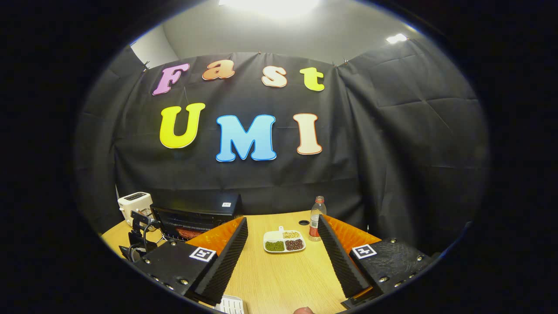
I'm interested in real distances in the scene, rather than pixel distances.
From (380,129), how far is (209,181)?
99.5 cm

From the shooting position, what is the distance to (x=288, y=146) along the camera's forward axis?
0.75 meters

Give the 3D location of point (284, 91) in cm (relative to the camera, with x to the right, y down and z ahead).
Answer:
(2.1, -47.4, 76.4)

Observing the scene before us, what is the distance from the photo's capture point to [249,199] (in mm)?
707

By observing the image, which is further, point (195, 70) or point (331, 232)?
point (195, 70)

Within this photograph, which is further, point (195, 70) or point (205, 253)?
point (195, 70)

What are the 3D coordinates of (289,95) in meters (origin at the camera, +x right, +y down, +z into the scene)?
(0.049, -0.444, 0.768)

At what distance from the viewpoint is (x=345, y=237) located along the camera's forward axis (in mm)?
94

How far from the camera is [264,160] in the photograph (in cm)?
72.9

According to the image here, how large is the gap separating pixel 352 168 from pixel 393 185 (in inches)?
12.19

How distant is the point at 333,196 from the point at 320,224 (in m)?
0.73

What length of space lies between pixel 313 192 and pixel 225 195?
1.572 feet

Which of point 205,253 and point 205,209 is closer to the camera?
point 205,253

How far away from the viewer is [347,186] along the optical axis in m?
0.81

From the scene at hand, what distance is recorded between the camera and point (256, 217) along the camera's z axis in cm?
66.9

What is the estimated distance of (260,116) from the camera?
728 mm

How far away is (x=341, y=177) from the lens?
2.640 ft
